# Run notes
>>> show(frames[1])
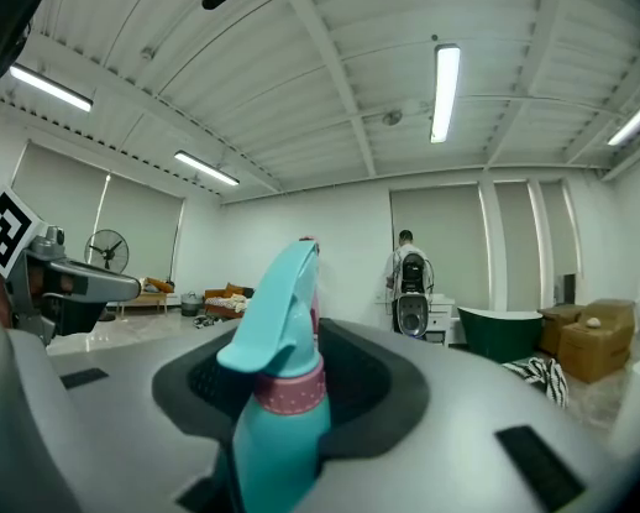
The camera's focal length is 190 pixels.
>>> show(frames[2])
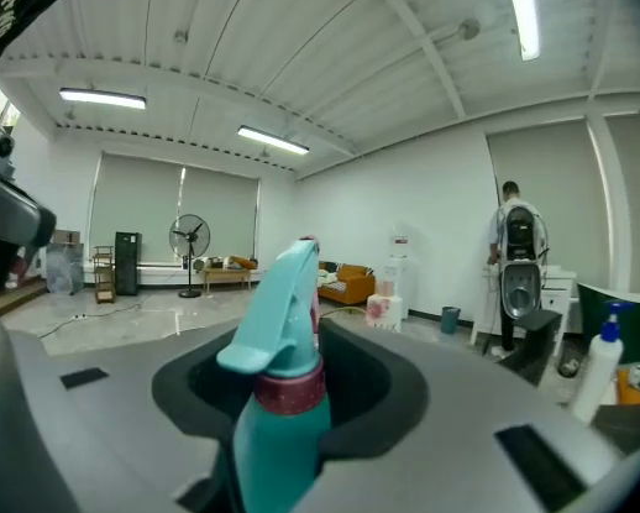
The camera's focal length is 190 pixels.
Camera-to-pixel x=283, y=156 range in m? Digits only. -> 3.64
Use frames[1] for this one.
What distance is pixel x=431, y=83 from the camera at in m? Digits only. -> 1.22
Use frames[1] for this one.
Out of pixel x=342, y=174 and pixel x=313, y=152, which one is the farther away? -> pixel x=342, y=174
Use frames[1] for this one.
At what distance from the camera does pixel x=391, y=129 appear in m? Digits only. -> 1.97
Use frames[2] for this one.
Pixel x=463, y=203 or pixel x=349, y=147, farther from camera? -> pixel x=349, y=147
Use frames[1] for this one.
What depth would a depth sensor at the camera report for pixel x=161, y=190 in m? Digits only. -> 2.92
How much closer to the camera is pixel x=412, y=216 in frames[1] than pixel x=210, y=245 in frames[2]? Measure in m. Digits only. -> 0.70
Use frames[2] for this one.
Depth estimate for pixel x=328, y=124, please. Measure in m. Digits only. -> 2.45
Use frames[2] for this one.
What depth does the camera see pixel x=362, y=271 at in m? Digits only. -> 3.18
